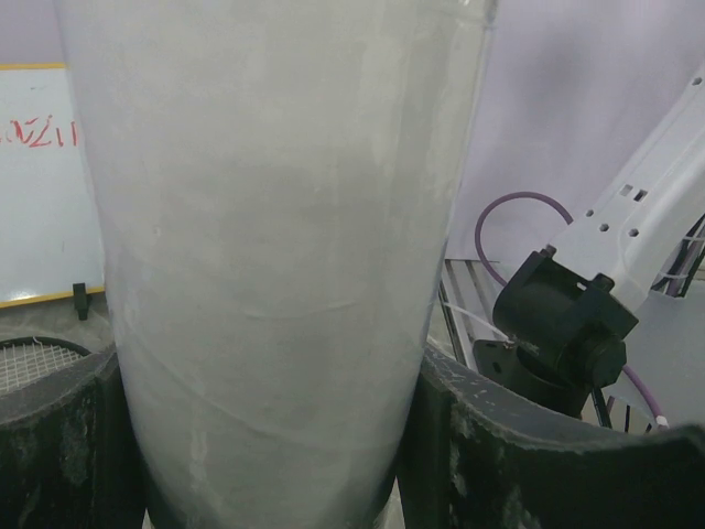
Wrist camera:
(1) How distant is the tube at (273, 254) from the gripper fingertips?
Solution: The tube at (273, 254) lies roughly 3.5 inches from the fingertips.
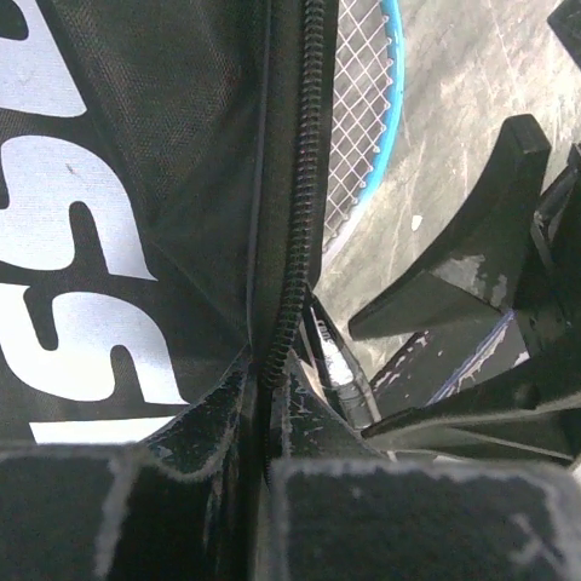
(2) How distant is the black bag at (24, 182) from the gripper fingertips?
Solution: The black bag at (24, 182) lies roughly 4.9 inches from the fingertips.
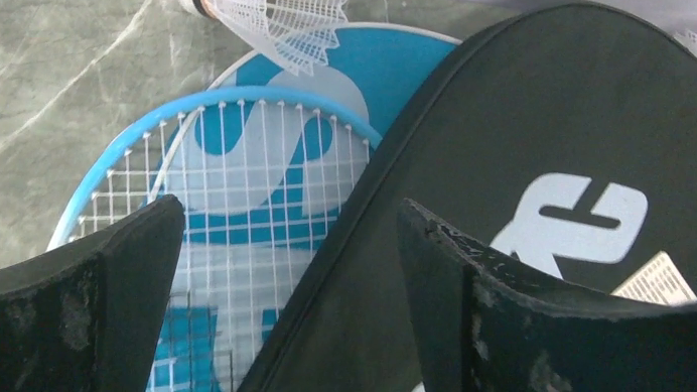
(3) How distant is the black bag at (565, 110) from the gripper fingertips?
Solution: The black bag at (565, 110) lies roughly 6.2 inches from the fingertips.
